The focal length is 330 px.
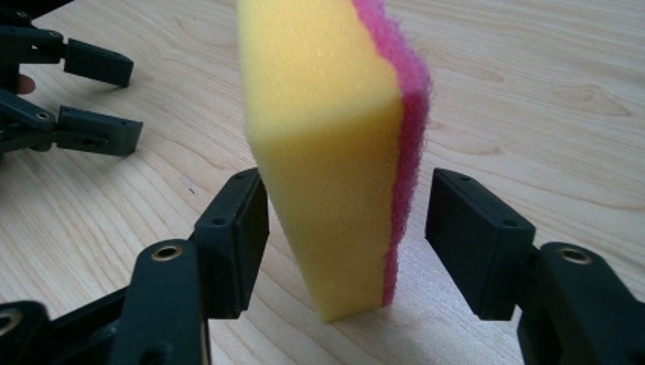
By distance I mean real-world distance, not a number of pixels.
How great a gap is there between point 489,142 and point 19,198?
0.28 metres

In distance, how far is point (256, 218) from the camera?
3.50 inches

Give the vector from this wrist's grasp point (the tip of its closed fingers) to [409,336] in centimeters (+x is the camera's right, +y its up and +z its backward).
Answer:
(2.5, -5.3, -1.5)

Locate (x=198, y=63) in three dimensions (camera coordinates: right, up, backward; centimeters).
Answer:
(-9.9, 9.6, -26.5)

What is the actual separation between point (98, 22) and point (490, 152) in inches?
15.17

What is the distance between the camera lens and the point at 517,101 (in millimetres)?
195

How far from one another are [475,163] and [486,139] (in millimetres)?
19

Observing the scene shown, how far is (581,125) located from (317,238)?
0.588 feet

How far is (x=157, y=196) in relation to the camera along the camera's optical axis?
0.609 feet

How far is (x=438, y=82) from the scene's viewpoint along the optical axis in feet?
0.70

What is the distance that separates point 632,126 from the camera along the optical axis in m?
0.17

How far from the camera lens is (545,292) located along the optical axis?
6.3 centimetres

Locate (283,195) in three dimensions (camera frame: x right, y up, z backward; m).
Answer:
(-0.007, -0.003, -0.063)

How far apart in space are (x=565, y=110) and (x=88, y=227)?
27.2 cm

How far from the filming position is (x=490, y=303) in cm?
7.8

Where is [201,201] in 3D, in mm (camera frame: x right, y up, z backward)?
(-66, -10, -180)

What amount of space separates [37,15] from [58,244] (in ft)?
1.12

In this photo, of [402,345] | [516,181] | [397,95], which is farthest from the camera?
[516,181]

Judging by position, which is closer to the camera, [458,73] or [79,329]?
[79,329]

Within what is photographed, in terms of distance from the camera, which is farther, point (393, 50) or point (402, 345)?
point (402, 345)

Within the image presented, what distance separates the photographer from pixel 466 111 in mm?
195

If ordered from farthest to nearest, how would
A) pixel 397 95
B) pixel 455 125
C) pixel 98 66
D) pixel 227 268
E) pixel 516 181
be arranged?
1. pixel 98 66
2. pixel 455 125
3. pixel 516 181
4. pixel 227 268
5. pixel 397 95

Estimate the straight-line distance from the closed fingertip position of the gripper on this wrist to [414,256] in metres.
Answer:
0.05

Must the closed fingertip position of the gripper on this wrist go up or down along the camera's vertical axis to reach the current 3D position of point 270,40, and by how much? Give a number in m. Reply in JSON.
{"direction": "up", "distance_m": 0.033}

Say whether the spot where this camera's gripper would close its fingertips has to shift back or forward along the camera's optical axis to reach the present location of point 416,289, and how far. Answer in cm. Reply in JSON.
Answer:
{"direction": "forward", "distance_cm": 2.5}

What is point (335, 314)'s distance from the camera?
12.7 cm

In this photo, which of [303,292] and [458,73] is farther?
[458,73]
